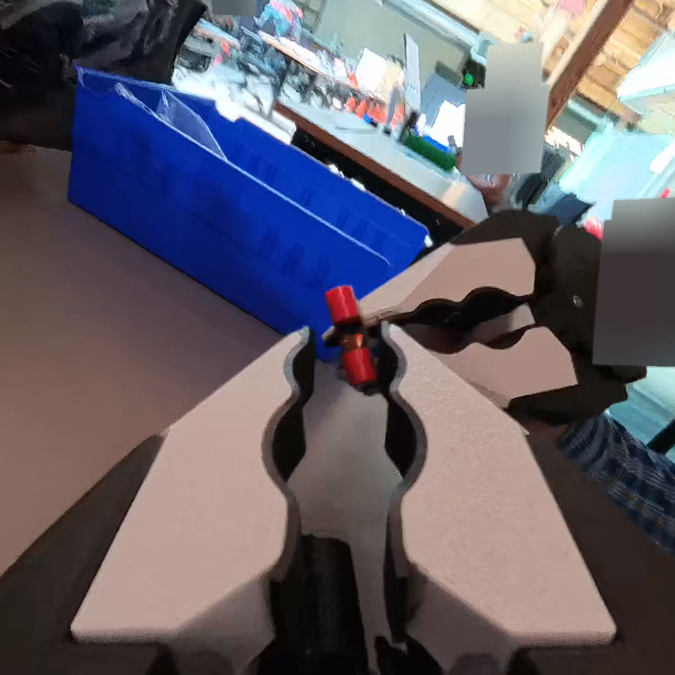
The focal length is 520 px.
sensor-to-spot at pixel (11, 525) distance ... 0.197 m
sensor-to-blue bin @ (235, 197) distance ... 0.404 m
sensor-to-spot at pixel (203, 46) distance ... 3.411 m
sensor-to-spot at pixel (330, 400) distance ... 0.386 m
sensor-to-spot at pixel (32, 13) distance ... 0.461 m
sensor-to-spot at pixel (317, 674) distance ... 0.184 m
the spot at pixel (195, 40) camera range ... 3.325 m
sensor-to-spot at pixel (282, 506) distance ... 0.077 m
